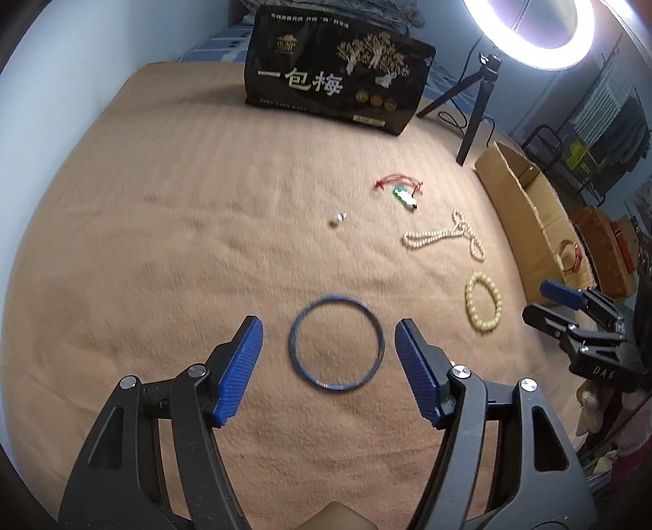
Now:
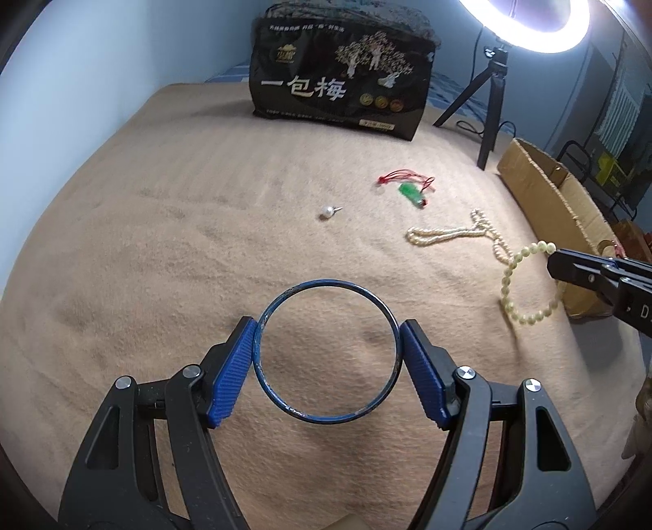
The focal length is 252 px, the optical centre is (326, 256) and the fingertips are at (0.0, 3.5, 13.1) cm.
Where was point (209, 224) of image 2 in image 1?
[230, 234]
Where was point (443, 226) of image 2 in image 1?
[430, 229]
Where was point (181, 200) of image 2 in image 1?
[193, 208]
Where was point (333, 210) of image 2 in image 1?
[341, 217]
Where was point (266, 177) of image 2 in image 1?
[275, 182]
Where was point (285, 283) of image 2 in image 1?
[312, 291]
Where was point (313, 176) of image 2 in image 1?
[319, 181]
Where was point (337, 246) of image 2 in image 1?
[348, 252]
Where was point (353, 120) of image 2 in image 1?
[347, 115]
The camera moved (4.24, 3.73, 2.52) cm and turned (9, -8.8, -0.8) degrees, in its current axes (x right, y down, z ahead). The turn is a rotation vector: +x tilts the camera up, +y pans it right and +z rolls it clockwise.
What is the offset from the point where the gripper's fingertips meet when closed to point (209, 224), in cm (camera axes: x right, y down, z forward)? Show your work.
Match in image 1: (230, 234)
Lens distortion: too large to triangulate
Estimated depth: about 17.6 cm
Right of the camera: about -9.0 cm
Down from the camera: about -2.5 cm
Offset = (right, down, depth) - fingertips = (-9.0, -2.5, 17.6) - (0.0, 3.5, 13.1) = (-9.0, -6.0, 4.5) cm
If I closed now, would that point be between the fingertips? no
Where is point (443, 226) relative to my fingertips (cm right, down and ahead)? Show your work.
Match in image 1: (430, 229)
Lens distortion: small
Corrected for the turn = (430, 229) rotated by (-9, 8.8, 0.8) degrees = (478, 270)
Disparity in y = 270 - 226 = 44 px
Pixels from centre = 270 - 256 = 14 px
Depth = (focal length * move down - pixels from centre * move ahead) / disparity = (252 * 3.73 - 14 * 2.52) / 44 = (939.96 - 35.28) / 44 = 904.68 / 44 = 20.6 cm
Right of the camera: about 10.4 cm
Down from the camera: about -2.7 cm
Offset = (right, down, depth) - fingertips = (10.4, -2.7, 20.6) - (0.0, 3.5, 13.1) = (10.4, -6.2, 7.5) cm
If I closed now, would that point be between the fingertips? no
